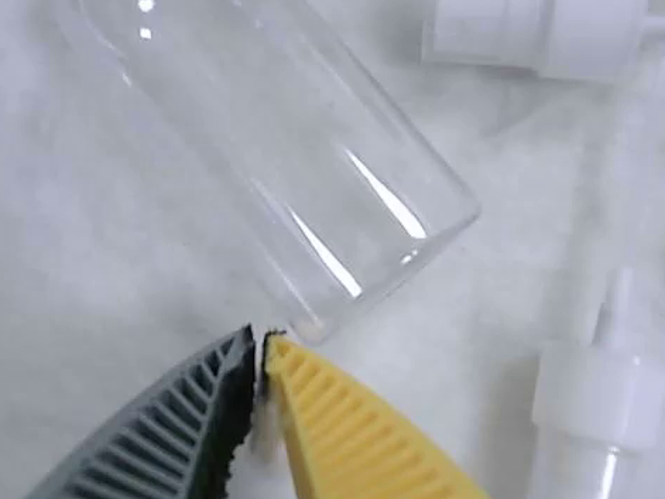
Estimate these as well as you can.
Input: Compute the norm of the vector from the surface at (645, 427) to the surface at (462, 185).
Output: approximately 6 centimeters
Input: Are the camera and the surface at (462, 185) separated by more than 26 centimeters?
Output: no
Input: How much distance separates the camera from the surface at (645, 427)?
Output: approximately 13 centimeters
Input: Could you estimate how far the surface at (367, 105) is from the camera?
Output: approximately 16 centimeters
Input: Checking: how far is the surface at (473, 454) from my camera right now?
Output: approximately 14 centimeters
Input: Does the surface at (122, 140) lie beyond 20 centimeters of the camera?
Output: no
